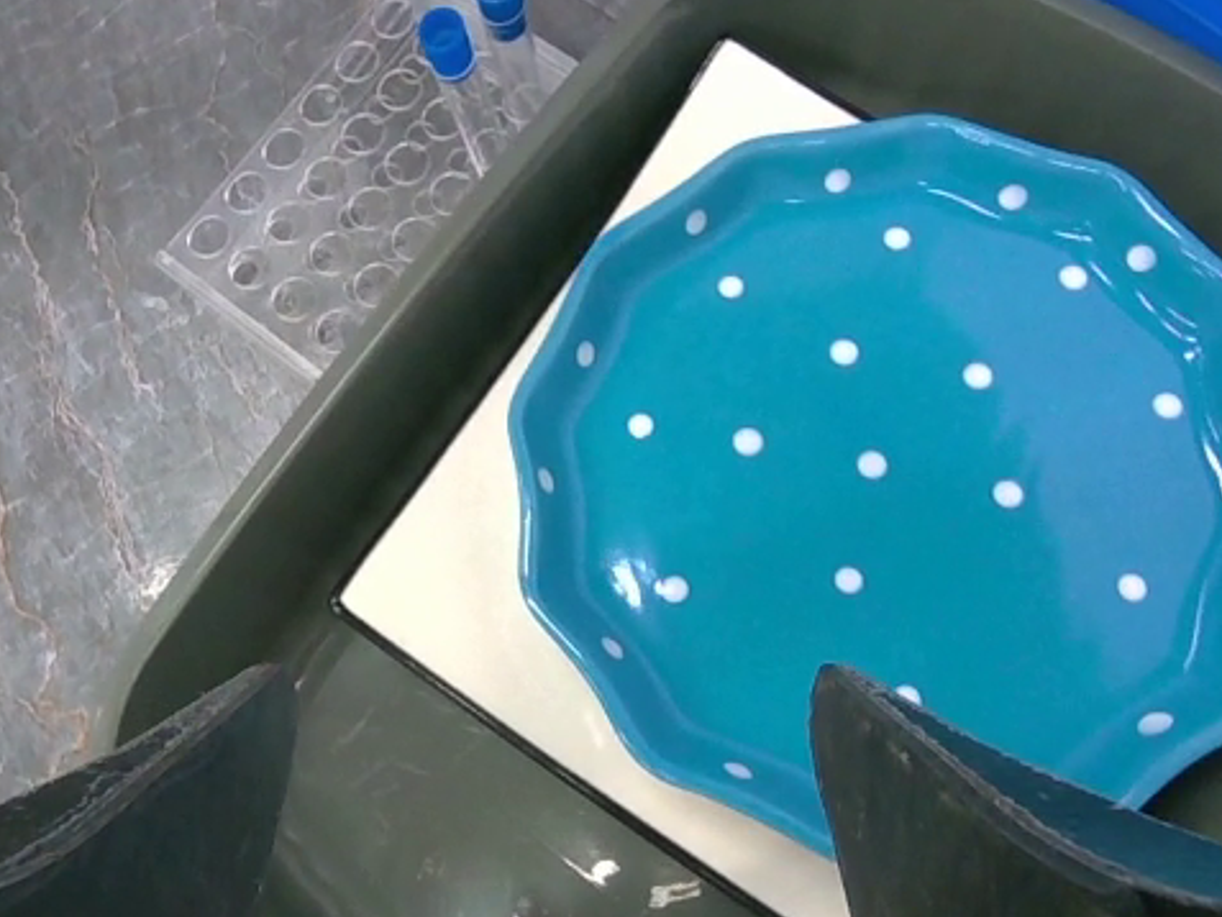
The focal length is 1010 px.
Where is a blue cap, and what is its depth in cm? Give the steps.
Location: (447, 44)
Edges: (436, 8), (457, 79)
Span in pixels = √((457 - 436)² + (79 - 8)²) = 74 px
Real span ≈ 1.8 cm
Distance from the camera = focal length · real span / span in pixels = 1010 · 1.8 / 74 = 24.6 cm
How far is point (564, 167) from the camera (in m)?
0.290
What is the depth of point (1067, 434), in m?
0.260
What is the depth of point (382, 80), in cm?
36.1
